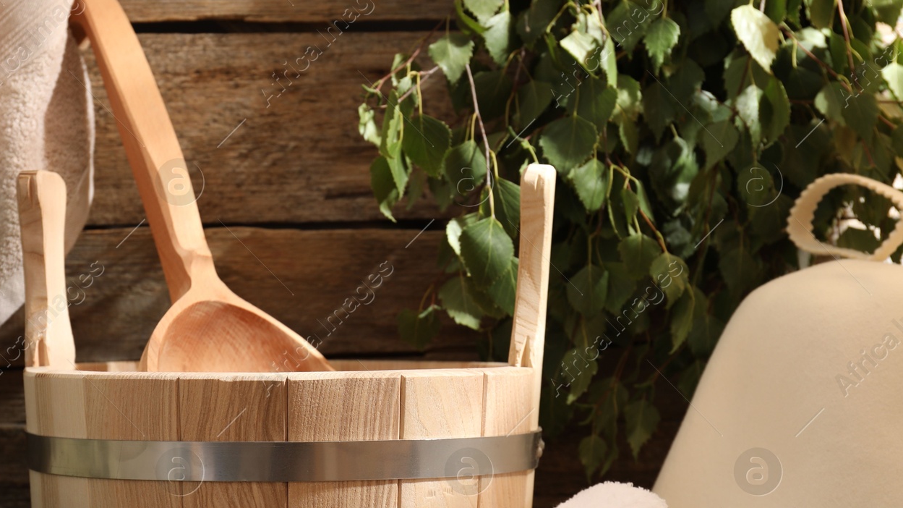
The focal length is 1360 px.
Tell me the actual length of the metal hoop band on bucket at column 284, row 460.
25.0 cm
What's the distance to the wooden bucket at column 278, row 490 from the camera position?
66.4 cm
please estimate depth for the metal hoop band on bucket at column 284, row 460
66.2 cm
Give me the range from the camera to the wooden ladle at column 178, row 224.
86.0 cm
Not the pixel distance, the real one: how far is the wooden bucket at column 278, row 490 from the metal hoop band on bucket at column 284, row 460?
1.5 cm
